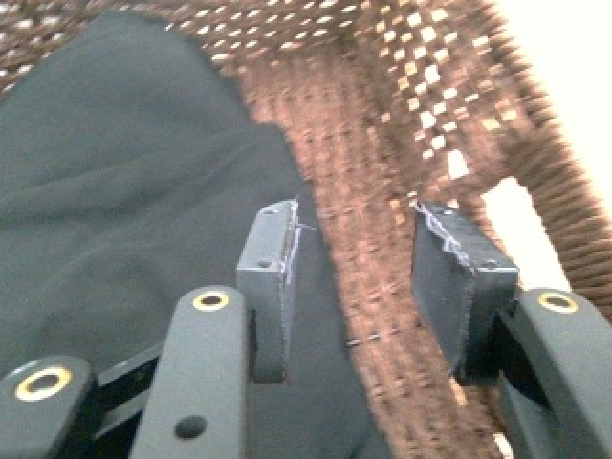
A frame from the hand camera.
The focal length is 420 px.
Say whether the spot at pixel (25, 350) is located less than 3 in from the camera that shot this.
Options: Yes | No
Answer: No
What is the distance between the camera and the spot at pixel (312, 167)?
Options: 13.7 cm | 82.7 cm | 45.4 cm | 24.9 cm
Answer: 24.9 cm
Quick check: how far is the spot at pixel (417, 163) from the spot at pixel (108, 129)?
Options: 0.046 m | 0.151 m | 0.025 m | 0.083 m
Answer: 0.151 m
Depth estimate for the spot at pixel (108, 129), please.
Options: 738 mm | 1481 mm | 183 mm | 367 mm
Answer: 183 mm
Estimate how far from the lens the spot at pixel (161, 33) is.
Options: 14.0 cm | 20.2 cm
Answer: 20.2 cm
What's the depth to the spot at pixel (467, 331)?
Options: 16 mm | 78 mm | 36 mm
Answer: 78 mm
